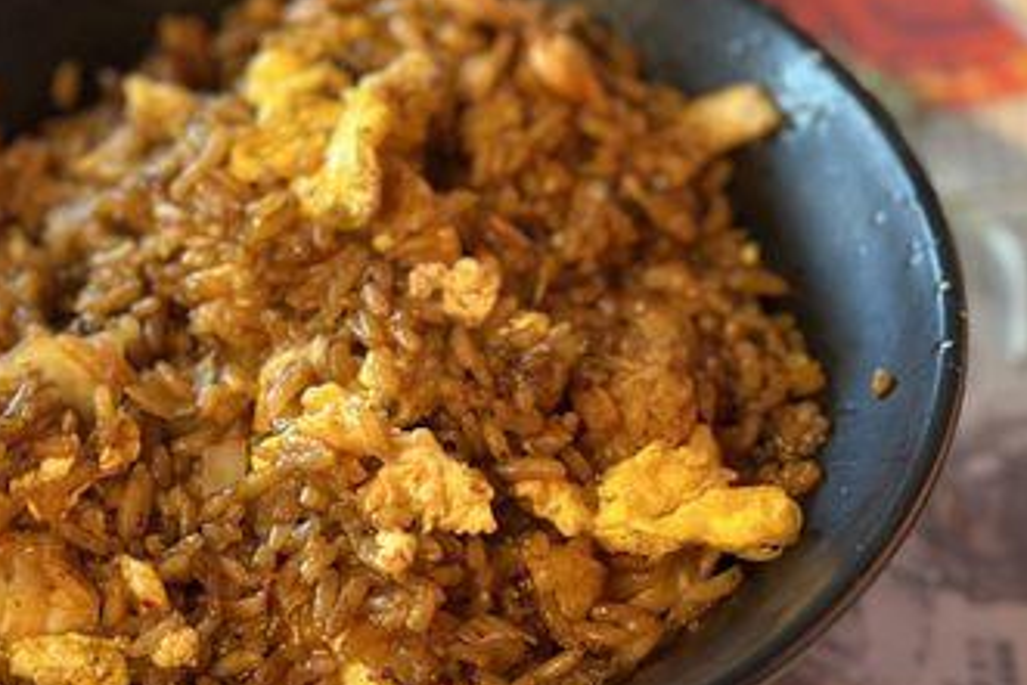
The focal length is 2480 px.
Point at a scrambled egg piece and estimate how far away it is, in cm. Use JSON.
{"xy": [690, 506], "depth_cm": 31.7}
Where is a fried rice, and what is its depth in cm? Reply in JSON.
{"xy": [327, 385], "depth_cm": 32.0}
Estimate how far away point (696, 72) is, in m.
0.38
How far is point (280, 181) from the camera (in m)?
0.35
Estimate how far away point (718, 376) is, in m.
0.34
